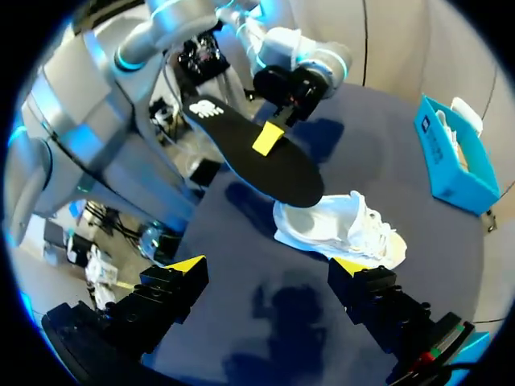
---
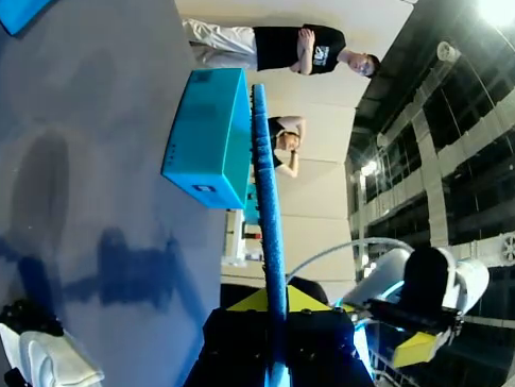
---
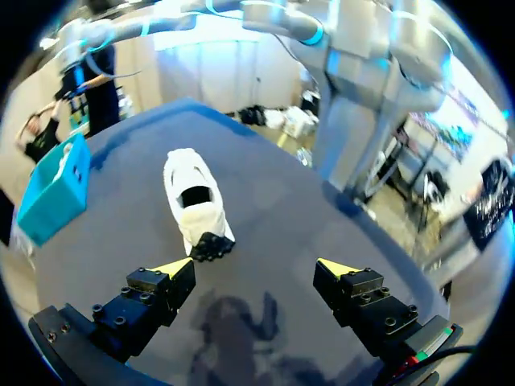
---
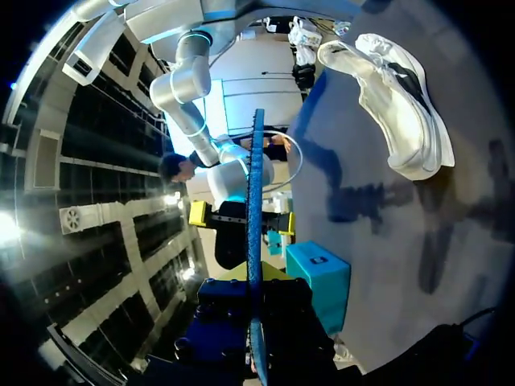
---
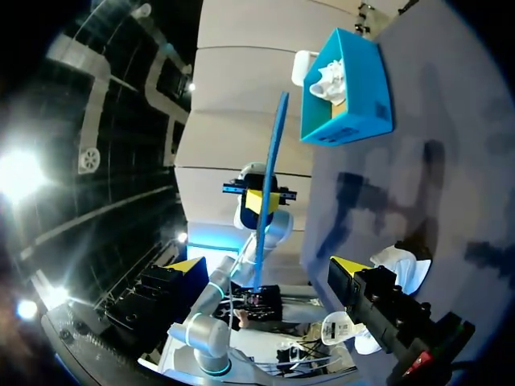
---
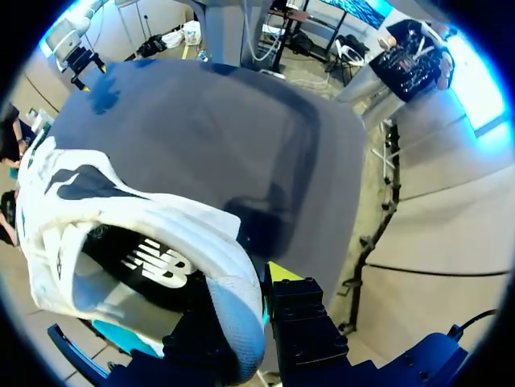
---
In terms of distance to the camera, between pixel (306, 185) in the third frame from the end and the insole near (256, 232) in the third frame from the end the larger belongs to pixel (306, 185) in the third frame from the end.
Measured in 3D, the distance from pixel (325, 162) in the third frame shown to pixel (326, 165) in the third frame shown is 0.7 in.
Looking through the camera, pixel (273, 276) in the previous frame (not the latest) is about 82.1 in away.
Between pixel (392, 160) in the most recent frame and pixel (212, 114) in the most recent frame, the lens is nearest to pixel (212, 114) in the most recent frame.
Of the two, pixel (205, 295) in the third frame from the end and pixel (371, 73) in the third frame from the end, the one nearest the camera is pixel (205, 295) in the third frame from the end.
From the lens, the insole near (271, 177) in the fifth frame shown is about 7.1 in away.
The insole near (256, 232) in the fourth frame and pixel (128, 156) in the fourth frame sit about 187.5 in from each other.
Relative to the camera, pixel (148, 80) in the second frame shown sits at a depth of 13.6 in.
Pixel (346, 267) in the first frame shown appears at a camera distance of 3.4 in.
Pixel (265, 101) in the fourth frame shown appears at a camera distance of 85.1 in.
